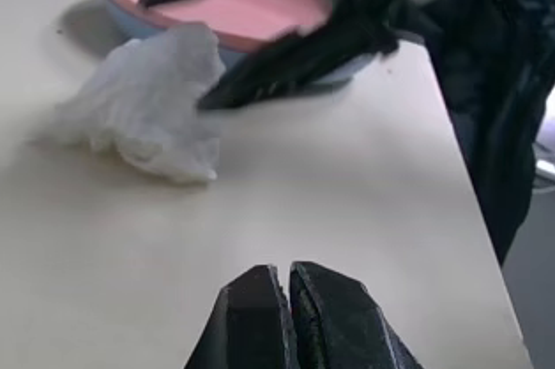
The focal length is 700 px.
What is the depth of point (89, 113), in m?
0.310
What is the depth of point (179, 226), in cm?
28.1
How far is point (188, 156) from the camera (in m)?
0.307
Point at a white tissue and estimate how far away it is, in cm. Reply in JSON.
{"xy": [135, 108], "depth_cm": 30.4}
